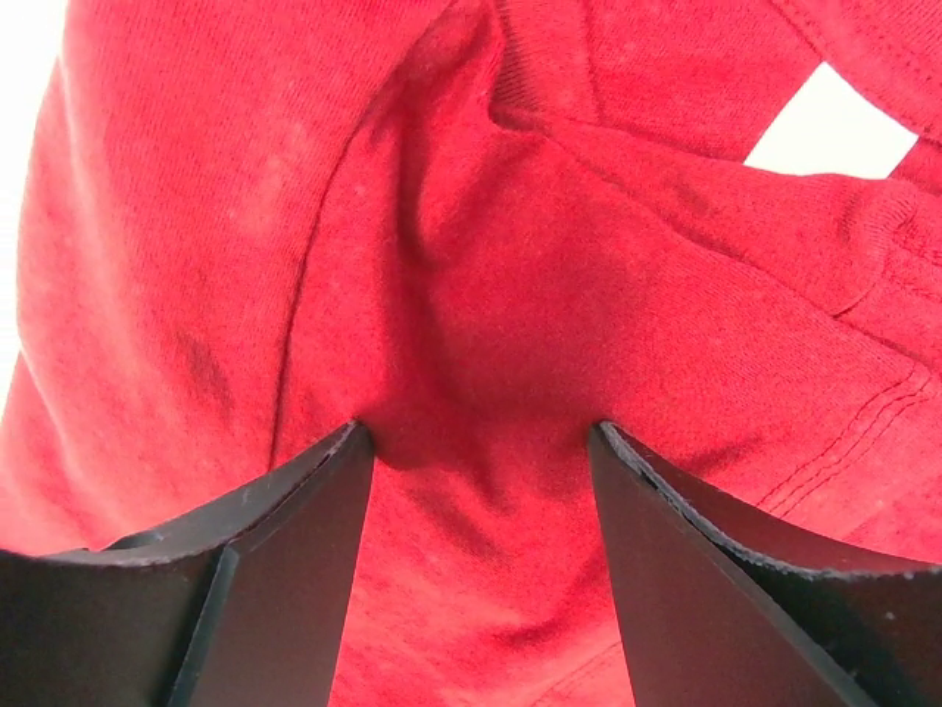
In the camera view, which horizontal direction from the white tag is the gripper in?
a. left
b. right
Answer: a
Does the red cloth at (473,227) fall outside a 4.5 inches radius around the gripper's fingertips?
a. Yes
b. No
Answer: b
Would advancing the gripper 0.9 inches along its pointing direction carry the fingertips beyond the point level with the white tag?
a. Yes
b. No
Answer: b
